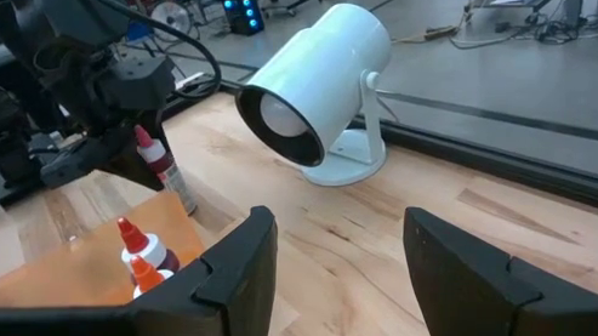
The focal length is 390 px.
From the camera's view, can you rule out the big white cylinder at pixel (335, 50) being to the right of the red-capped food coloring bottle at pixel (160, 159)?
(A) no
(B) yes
(A) no
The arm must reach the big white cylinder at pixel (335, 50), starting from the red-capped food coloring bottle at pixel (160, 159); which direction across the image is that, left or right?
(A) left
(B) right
(B) right
